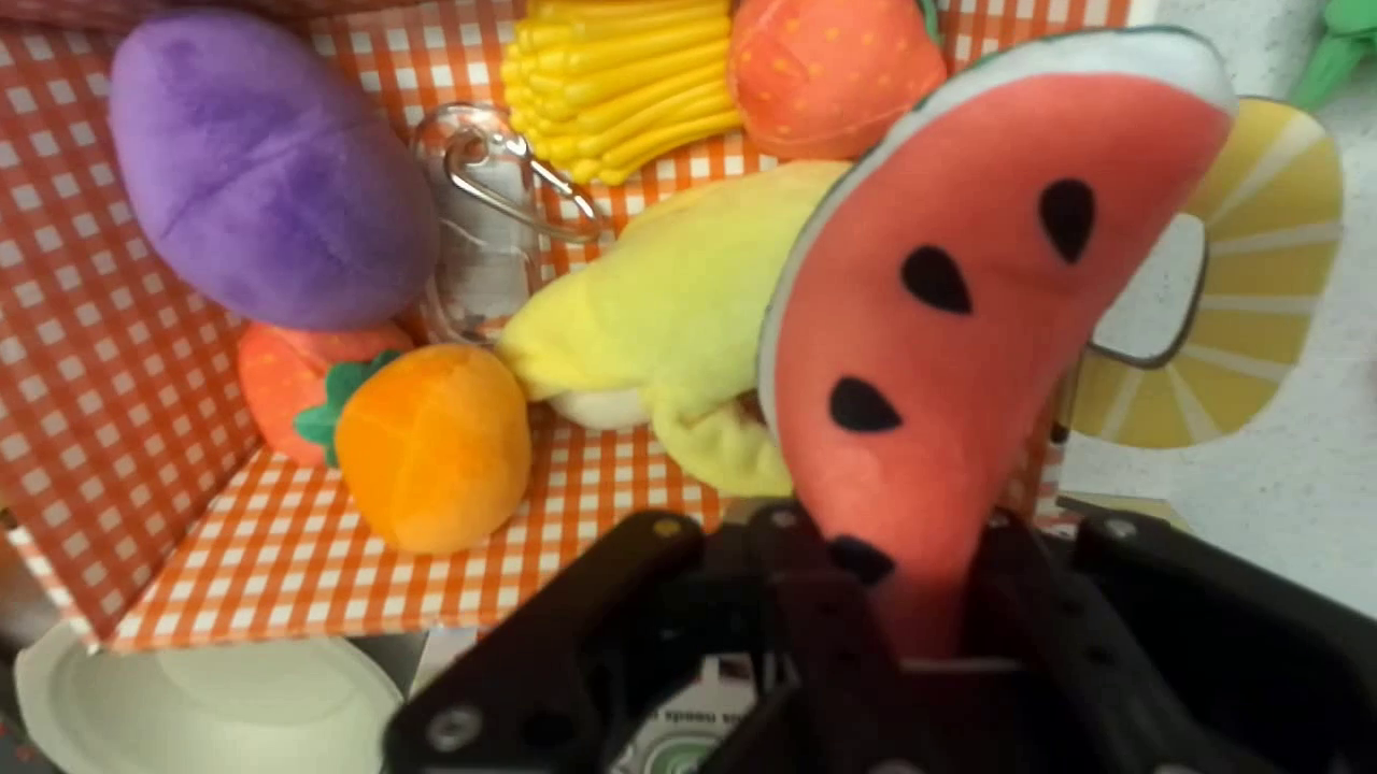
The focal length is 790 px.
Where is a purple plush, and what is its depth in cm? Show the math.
Location: (270, 173)
Edges: (171, 268), (354, 85)
Apparent size = sqrt((354 - 171)^2 + (268 - 85)^2) = 259 px
Real size: about 6.3 cm
Distance = focal length * real size / apparent size = 790 * 6.3 / 259 = 19.2 cm
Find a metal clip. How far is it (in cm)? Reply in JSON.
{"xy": [500, 205], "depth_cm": 23.7}
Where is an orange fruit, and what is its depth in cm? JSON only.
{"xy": [436, 452], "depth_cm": 21.0}
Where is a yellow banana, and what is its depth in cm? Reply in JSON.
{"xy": [667, 278], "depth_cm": 21.2}
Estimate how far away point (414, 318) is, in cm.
26.6
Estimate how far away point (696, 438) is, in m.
0.229
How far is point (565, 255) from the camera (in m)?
0.259
